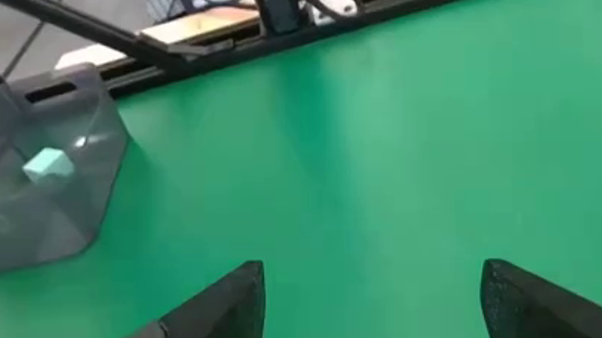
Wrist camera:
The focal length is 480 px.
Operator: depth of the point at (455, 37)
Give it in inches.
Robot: 19 in
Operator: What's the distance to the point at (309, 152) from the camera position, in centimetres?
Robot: 42 cm
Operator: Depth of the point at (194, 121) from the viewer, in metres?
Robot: 0.51 m
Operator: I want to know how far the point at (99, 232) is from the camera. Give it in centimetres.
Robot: 42 cm
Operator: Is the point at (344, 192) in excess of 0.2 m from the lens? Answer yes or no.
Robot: yes
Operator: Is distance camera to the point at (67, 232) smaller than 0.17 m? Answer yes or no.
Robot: no
